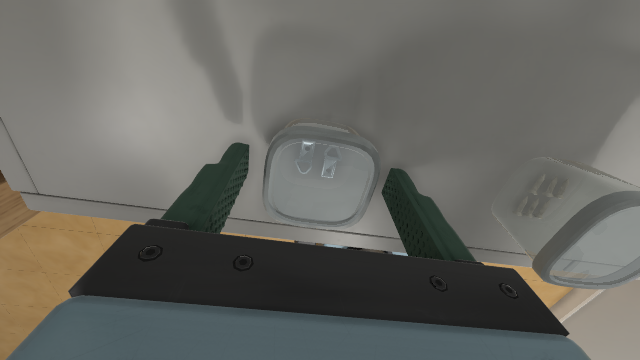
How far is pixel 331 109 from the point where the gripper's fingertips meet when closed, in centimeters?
4.0

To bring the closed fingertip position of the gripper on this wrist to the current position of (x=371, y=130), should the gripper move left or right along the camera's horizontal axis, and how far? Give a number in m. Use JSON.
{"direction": "right", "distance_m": 0.035}

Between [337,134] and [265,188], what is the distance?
0.05 metres

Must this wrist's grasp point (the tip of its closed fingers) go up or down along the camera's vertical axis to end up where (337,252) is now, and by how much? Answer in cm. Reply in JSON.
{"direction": "down", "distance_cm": 2.6}

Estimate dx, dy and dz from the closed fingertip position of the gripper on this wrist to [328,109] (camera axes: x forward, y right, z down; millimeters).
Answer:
(2, 6, -39)

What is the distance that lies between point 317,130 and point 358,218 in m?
0.06

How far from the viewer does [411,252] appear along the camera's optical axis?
11.3 cm

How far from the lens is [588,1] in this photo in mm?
129

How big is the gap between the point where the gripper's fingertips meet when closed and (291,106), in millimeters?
44

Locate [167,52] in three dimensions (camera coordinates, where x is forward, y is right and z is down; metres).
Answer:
(0.135, -0.086, -0.072)

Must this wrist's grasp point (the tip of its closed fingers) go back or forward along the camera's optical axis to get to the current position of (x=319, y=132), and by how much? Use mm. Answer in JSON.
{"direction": "back", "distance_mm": 31}

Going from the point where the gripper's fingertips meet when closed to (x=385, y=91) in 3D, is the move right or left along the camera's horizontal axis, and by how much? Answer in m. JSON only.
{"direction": "right", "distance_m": 0.041}

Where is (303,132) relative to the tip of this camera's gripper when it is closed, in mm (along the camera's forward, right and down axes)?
(-32, -8, -17)

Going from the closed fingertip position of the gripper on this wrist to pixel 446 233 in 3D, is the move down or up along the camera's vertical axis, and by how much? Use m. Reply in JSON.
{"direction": "down", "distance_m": 0.029}

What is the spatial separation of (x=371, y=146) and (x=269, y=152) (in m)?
0.05

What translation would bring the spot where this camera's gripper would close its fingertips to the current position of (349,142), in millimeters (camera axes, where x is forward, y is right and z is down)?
(-29, 15, -13)

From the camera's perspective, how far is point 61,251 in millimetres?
1341

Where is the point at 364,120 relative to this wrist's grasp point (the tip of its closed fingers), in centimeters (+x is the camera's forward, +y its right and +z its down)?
(0.6, 3.0, -3.3)

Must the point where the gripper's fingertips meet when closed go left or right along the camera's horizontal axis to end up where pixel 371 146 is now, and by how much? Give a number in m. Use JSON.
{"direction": "right", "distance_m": 0.027}

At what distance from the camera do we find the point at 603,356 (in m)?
1.49
